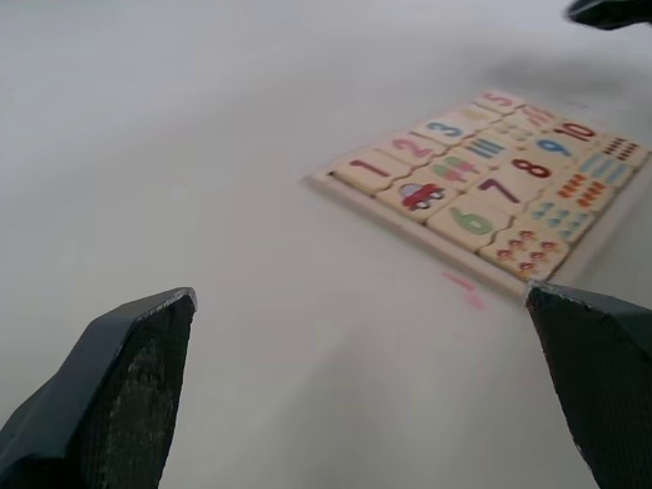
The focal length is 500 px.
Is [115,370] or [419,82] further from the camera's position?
[419,82]

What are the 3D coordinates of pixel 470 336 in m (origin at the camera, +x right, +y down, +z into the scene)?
(0.051, 0.033, 0.173)

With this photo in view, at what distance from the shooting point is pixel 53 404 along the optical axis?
57 mm

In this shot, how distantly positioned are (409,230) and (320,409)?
0.098m

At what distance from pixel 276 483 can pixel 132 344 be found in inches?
2.90

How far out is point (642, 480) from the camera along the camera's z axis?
0.222 ft

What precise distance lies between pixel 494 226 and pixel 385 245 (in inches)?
2.09

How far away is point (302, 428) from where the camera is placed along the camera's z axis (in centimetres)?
13.7

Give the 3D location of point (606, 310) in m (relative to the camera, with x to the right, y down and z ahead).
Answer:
(0.045, 0.010, 0.078)

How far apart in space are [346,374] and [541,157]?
0.195 m

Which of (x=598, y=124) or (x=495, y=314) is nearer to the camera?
(x=495, y=314)

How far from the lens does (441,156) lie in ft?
0.879

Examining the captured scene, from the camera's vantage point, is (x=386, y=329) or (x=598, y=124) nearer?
(x=386, y=329)

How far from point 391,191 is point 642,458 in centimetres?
17.6

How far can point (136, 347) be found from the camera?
7.0cm

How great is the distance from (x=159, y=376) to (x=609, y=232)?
0.227 metres

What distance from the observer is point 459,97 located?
1.150 feet

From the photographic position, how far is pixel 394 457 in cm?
13.4

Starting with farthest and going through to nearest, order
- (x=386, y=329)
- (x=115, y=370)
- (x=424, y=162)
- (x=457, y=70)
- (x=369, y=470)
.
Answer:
(x=457, y=70) → (x=424, y=162) → (x=386, y=329) → (x=369, y=470) → (x=115, y=370)

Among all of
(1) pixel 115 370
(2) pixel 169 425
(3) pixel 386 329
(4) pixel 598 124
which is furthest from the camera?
(4) pixel 598 124

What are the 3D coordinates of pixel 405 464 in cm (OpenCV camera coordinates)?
(2.2, 6.0, 13.2)

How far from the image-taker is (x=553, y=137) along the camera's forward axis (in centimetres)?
30.6

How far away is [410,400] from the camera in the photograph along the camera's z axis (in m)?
0.149
